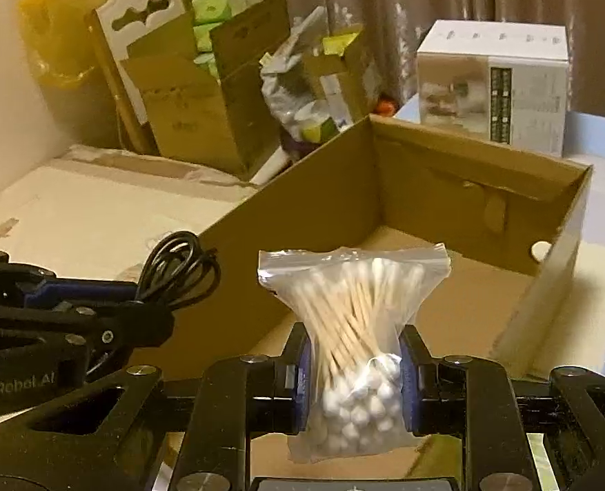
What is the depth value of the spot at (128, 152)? The depth is 1417 millimeters.
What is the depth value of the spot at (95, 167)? The depth is 1427 millimeters.
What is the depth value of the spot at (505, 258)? The depth is 443 millimeters.
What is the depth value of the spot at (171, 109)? The depth is 1235 millimeters.
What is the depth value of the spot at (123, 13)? The depth is 1287 millimeters.
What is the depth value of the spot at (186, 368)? The depth is 386 millimeters.
